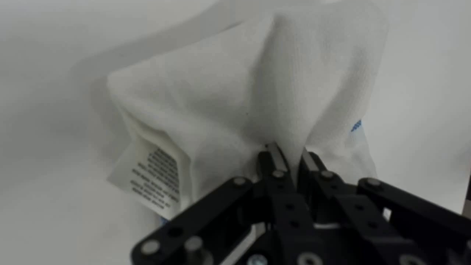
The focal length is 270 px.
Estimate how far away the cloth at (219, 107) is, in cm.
15.7
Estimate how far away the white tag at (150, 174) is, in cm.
16.2
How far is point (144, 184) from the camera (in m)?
0.161
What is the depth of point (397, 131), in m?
0.225
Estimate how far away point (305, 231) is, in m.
0.085
